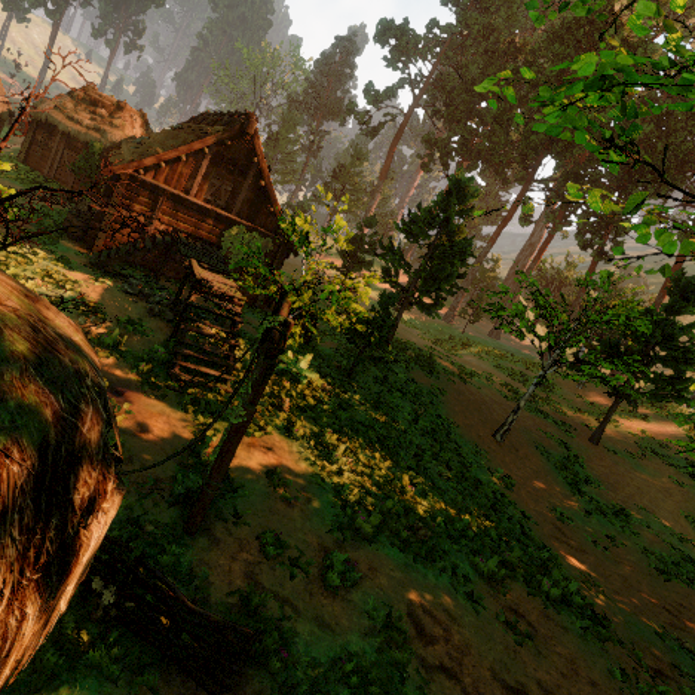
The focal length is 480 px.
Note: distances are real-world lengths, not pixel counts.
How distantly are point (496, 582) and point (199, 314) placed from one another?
11.2 meters

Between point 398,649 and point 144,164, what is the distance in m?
18.3

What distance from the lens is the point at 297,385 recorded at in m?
14.6

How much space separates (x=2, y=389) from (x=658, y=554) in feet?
64.1

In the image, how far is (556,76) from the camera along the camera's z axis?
3508cm

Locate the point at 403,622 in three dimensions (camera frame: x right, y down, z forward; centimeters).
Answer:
(86, 452, 845)

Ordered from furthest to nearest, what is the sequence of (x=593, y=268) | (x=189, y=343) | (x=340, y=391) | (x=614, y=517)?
(x=593, y=268) → (x=614, y=517) → (x=340, y=391) → (x=189, y=343)

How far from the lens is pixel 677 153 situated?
34.0 m

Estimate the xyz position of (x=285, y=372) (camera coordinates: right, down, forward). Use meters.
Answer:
(-1.98, 0.71, 14.75)

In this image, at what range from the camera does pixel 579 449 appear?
22.8m

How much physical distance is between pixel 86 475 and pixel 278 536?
7.23 metres

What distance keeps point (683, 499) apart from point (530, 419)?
641 cm

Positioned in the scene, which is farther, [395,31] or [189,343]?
[395,31]

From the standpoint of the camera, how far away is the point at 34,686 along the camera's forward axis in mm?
5084

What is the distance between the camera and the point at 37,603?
184 cm

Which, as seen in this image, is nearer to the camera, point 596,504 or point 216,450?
point 216,450

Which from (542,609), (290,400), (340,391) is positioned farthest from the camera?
(340,391)

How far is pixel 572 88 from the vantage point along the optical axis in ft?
19.5

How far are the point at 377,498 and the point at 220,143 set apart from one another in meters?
16.1

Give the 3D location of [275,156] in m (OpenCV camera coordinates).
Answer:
(-9.32, -24.39, 57.92)

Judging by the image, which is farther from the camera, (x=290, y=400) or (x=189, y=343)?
(x=290, y=400)

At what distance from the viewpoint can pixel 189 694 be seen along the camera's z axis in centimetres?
595

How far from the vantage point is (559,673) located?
934cm
